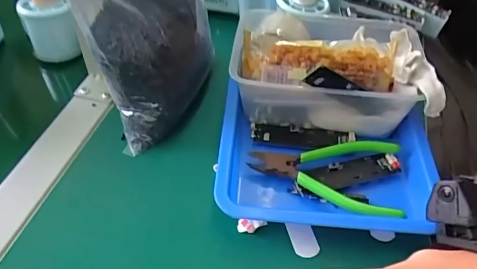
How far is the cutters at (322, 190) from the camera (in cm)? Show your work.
Opposite edges: (249, 153), (404, 215)
True span ≈ 13.5 cm
Span in pixels = √((404 - 249)² + (215 - 153)²) = 167 px
Focal length ≈ 420 px
Depth = focal length × true span / span in pixels = 420 × 13.5 / 167 = 34.0 cm
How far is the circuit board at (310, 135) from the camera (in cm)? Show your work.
Opposite edges: (250, 129), (354, 141)
True span ≈ 9.4 cm
Span in pixels = √((354 - 250)² + (141 - 129)²) = 105 px
Depth = focal length × true span / span in pixels = 420 × 9.4 / 105 = 37.6 cm
